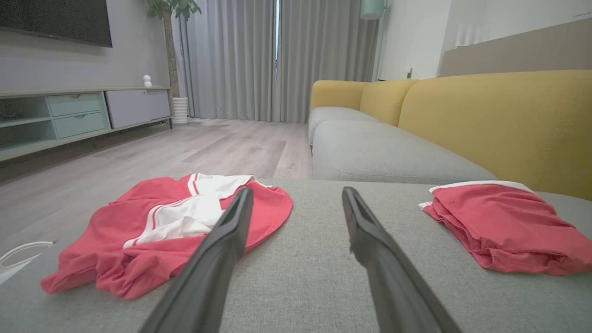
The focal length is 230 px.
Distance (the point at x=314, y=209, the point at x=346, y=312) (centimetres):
17.6
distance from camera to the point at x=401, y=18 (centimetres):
243.0
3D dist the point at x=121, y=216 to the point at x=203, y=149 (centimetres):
184.4
